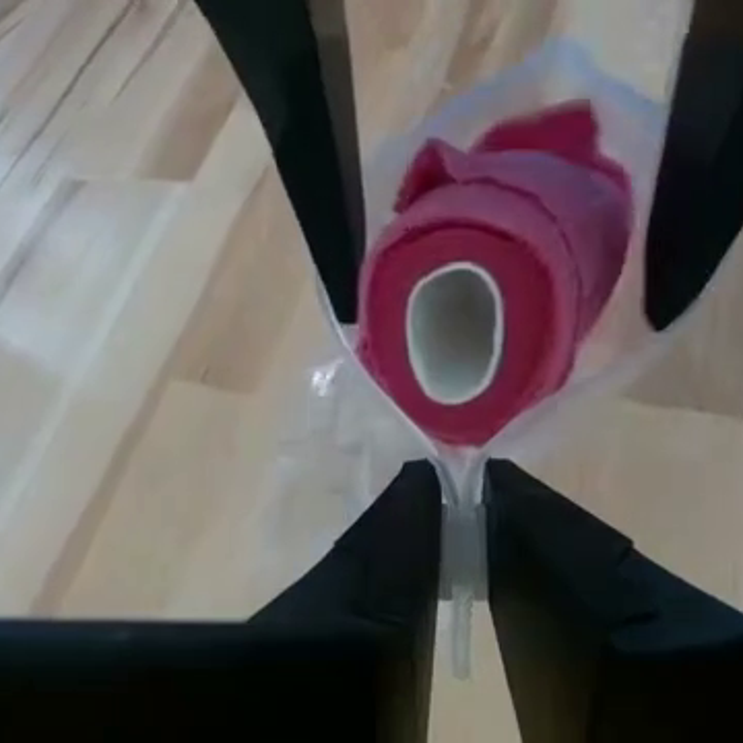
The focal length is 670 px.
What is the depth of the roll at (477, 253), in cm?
11.1
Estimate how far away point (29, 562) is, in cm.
26.4
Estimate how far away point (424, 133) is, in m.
0.327
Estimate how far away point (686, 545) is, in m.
0.209
